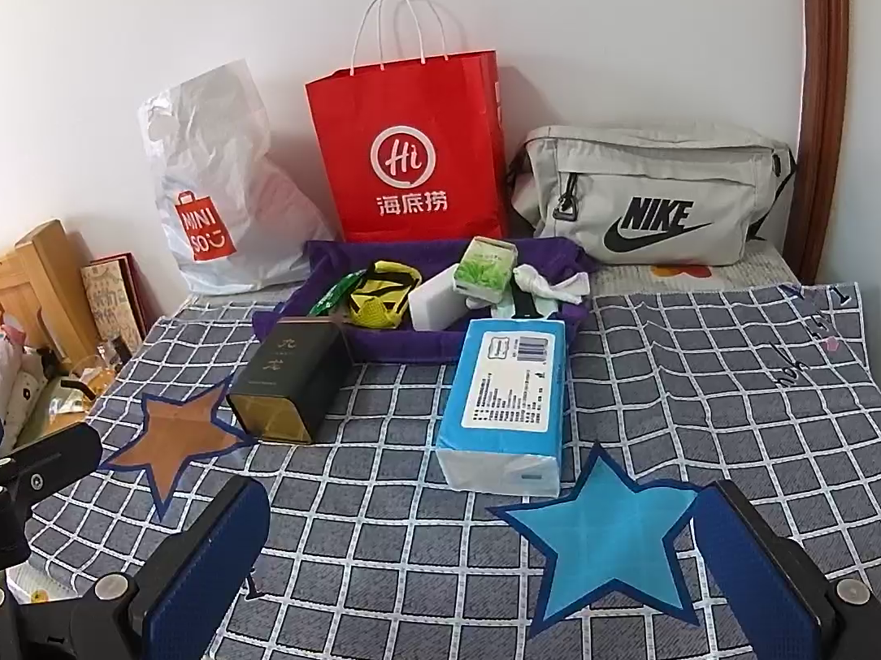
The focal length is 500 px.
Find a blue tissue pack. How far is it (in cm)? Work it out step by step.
Location: (501, 424)
Edges: (446, 404), (561, 409)
Apparent span = sqrt((561 - 446)**2 + (409 - 404)**2) = 115 px
Actual span ~ 9.0 cm
Depth = focal length * actual span / apparent span = 500 * 9.0 / 115 = 39.1 cm
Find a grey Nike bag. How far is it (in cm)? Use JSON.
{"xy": [641, 196], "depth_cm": 58.7}
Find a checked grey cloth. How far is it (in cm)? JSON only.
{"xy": [388, 585], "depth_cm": 32.4}
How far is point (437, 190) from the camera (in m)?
0.63
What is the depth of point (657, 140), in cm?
57.5
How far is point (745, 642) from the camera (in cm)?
25.3
